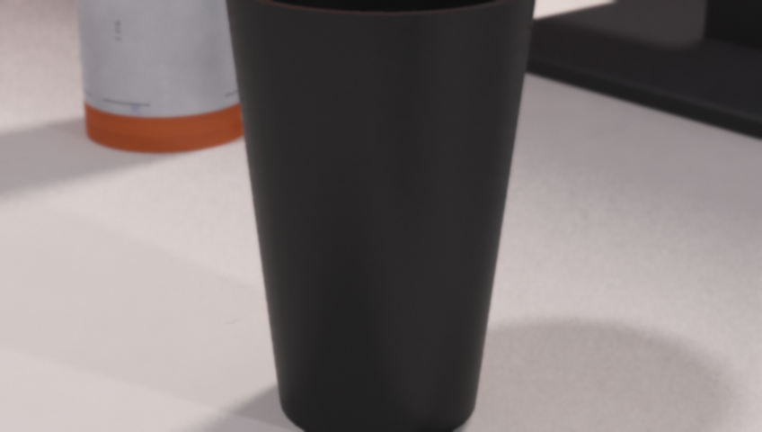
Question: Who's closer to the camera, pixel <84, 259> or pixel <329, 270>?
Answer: Closer: pixel <329, 270>

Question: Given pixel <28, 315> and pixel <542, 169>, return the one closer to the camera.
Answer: It looks like pixel <28, 315> is nearer.

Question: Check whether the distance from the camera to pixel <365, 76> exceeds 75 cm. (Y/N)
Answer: N.

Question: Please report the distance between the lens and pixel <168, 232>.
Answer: It's roughly 47.7 cm from the lens.

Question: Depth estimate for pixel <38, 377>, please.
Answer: It's about 38.0 cm away.

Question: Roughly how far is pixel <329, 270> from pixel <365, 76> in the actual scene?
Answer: ~4.9 cm

